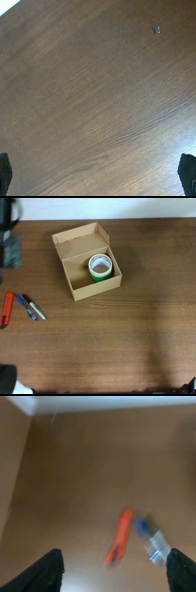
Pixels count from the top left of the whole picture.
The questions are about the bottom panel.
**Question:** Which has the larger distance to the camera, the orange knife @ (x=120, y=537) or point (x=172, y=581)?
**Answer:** I think the orange knife @ (x=120, y=537).

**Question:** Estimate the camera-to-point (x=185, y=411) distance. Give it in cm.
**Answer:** About 45.1 centimeters from the camera.

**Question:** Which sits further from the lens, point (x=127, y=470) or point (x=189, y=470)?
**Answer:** Point (x=127, y=470) sits farther back.

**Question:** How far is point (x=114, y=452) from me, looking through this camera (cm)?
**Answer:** 52.3 centimeters or so.

